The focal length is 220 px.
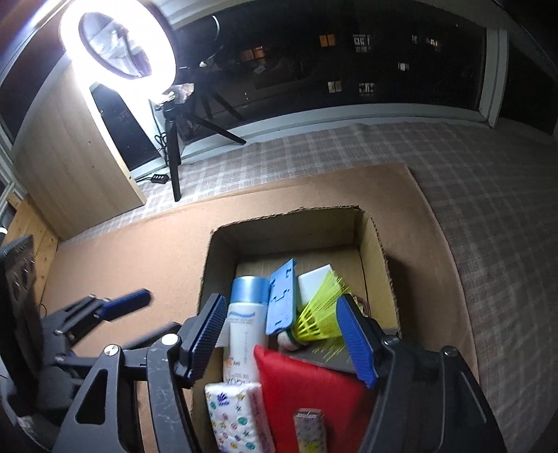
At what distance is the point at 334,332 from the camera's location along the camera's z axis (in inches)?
6.19

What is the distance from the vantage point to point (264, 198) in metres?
0.331

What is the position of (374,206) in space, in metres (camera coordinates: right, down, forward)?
(0.130, -0.049, 0.275)

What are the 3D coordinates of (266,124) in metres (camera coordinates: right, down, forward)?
(-0.032, -0.266, 0.437)

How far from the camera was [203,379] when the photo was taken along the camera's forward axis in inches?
6.49

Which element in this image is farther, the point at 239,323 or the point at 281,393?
the point at 239,323

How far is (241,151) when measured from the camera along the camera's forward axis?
431 mm

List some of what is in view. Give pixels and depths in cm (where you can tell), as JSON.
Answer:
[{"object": "red pouch", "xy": [310, 387], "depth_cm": 13.5}, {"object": "brown mat", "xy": [140, 251], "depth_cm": 34.8}, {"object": "ring light", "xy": [119, 42]}, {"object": "checked cloth", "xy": [488, 209]}, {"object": "black tripod", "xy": [174, 164], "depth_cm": 36.2}, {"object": "white block", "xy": [314, 279], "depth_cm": 21.1}]

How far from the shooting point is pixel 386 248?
0.240 m

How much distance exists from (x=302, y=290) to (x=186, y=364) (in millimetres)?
152

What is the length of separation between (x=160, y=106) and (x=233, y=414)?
450 mm

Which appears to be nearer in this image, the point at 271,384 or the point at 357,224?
the point at 271,384

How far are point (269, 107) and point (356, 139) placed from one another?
0.685 feet

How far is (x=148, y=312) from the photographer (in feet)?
0.903

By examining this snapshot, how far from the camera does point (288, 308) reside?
0.609ft

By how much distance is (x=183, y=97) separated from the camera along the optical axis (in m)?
0.296

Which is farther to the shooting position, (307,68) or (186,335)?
(307,68)

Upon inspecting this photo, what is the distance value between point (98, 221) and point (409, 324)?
0.738 m
